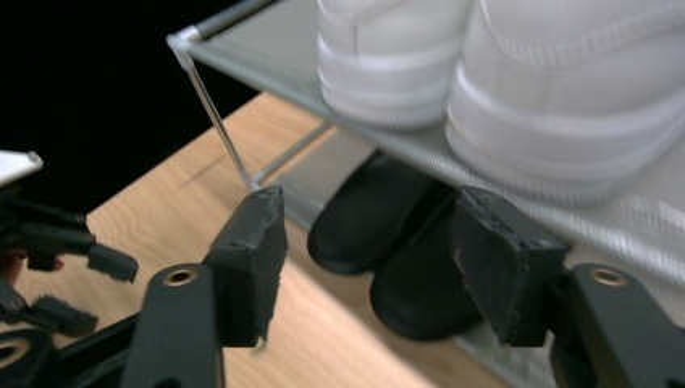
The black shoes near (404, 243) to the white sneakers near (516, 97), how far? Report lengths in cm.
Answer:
About 21.8 centimeters
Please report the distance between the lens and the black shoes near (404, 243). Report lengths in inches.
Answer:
About 13.0 inches
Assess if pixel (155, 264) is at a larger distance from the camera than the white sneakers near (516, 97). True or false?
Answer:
True
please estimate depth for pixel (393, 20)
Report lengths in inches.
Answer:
About 5.9 inches
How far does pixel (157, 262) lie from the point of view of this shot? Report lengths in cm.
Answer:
About 40.3 centimeters
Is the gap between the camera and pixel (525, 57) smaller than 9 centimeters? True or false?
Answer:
False
